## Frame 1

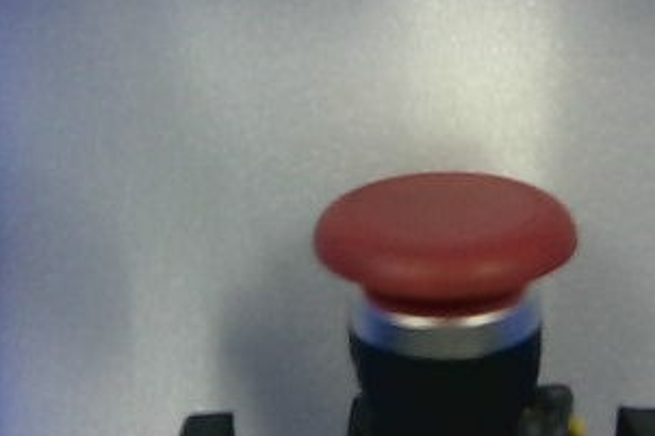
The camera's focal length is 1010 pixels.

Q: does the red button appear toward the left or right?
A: right
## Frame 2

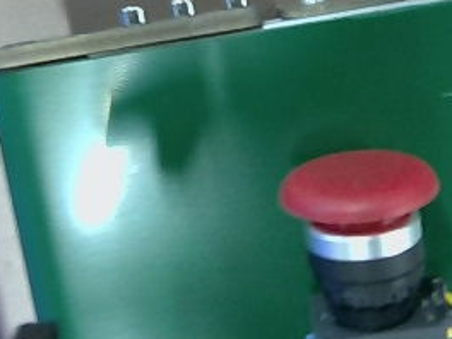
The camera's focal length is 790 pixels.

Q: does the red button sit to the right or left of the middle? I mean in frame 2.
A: right
